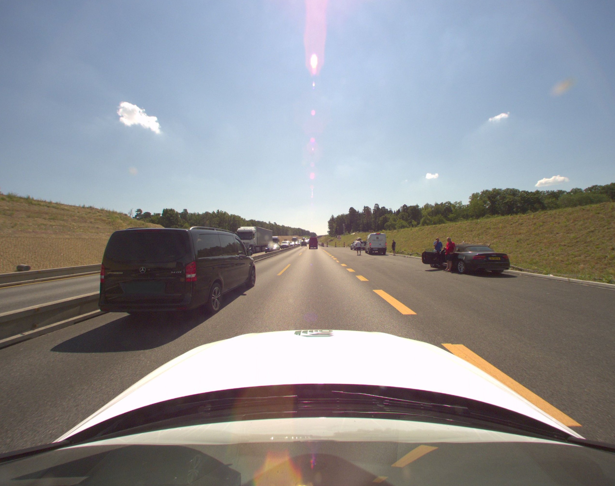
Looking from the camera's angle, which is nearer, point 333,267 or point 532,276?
point 532,276

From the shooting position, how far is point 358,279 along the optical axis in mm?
9600

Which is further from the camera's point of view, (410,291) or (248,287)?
(248,287)

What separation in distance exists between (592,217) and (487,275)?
7.37 m

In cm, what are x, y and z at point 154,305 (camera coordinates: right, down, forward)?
(-221, 89, 342)

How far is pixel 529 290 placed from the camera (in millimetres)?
7040

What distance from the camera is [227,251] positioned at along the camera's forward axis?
20.6ft

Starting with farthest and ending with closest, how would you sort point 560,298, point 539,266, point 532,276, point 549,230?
point 549,230, point 539,266, point 532,276, point 560,298

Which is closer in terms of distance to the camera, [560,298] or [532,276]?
[560,298]

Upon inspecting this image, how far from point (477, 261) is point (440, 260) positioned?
2787 millimetres

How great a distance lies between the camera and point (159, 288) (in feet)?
11.7

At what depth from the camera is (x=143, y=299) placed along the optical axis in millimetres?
3447

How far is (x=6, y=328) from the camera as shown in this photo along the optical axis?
12.2 feet

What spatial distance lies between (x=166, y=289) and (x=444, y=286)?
810 cm

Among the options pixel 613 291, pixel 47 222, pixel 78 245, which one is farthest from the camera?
pixel 47 222

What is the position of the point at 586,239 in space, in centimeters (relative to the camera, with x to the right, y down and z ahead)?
(1306, -18, 1084)

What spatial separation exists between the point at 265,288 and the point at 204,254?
3426 millimetres

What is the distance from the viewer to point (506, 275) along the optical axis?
10329 millimetres

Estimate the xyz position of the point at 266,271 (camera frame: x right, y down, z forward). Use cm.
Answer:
(-224, 153, 1292)

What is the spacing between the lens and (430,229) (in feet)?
96.9

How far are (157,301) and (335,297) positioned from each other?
4.35 metres

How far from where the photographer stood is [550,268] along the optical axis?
1024 cm

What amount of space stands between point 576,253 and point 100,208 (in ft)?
280
